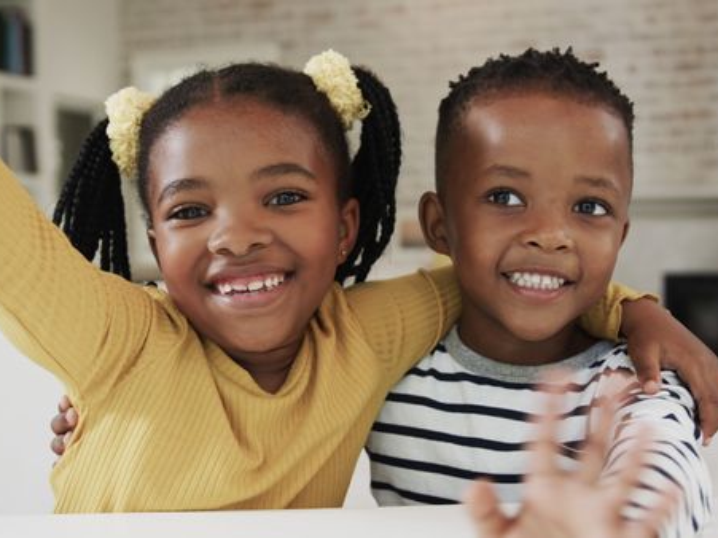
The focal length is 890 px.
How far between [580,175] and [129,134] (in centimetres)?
51

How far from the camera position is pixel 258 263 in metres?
0.91

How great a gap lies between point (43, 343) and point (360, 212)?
504 mm

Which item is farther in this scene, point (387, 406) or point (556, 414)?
point (387, 406)

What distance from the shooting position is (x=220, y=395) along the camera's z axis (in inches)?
37.1

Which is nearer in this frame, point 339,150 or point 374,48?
point 339,150

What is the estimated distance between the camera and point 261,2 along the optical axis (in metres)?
5.95

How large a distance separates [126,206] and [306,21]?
4918mm

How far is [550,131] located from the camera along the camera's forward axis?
0.99m

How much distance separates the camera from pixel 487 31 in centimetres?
546

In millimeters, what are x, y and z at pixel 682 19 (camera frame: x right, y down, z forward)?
(1872, -1443, 5158)

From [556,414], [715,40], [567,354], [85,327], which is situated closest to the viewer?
[556,414]

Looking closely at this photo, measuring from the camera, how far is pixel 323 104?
1.04 meters

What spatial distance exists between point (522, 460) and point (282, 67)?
0.54 meters

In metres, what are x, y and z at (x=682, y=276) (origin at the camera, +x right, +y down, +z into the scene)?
(1.80, 0.04, 4.97)

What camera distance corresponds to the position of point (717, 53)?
513 cm

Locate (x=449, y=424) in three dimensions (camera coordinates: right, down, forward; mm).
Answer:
(112, 191, 1096)

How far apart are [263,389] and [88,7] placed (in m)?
5.51

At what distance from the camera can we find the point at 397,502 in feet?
3.79

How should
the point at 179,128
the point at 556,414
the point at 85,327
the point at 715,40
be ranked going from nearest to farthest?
the point at 556,414
the point at 85,327
the point at 179,128
the point at 715,40

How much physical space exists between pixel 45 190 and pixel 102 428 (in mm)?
4605

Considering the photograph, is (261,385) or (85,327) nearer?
(85,327)

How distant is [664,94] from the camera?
5202mm
